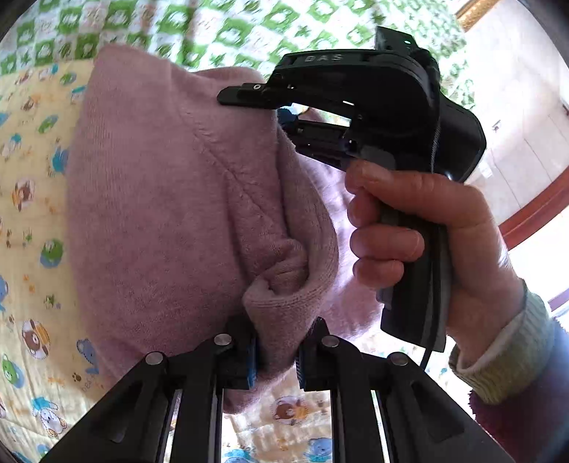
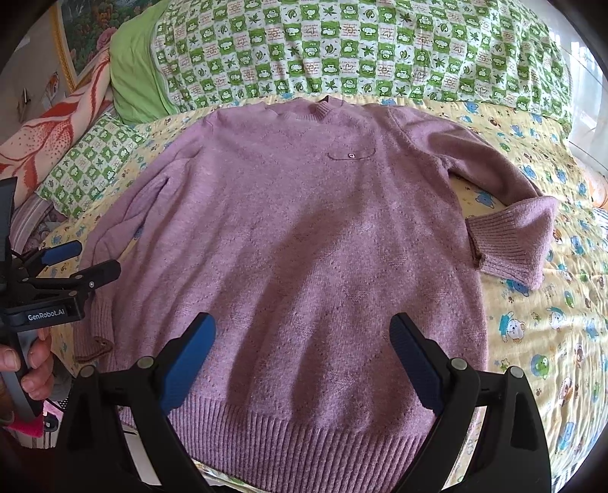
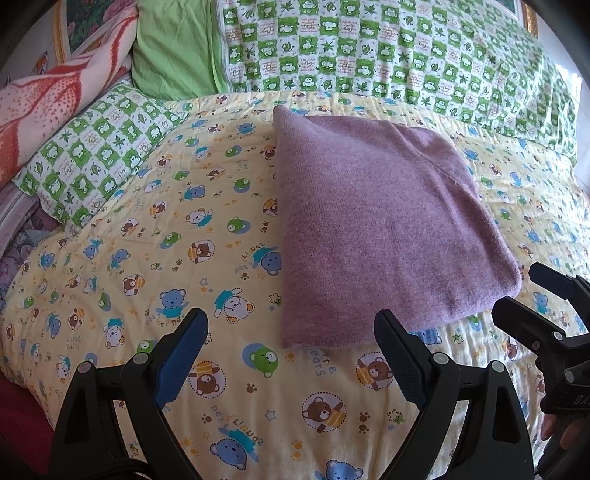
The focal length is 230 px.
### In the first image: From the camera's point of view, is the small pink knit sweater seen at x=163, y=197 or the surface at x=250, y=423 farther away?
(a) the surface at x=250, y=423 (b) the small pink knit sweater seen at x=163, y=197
a

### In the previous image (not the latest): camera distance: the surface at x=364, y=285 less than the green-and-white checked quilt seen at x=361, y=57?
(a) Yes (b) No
a

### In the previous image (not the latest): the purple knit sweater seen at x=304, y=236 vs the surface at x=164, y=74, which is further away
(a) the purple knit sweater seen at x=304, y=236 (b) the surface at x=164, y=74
b

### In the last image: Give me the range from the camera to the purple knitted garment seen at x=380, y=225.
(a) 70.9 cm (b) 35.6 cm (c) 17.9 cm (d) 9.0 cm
c

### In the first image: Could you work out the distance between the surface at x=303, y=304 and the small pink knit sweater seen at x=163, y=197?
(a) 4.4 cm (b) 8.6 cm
b

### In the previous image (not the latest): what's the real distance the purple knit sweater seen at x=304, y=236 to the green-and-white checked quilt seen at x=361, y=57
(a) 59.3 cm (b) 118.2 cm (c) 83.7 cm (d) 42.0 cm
d

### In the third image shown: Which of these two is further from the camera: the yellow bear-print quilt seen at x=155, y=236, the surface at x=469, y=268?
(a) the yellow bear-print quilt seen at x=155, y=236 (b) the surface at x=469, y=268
a

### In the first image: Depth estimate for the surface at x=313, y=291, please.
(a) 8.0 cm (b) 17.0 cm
a

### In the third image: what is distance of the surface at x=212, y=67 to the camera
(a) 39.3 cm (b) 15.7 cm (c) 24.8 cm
a

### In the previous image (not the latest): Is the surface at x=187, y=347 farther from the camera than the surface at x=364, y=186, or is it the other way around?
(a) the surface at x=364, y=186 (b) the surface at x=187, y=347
a

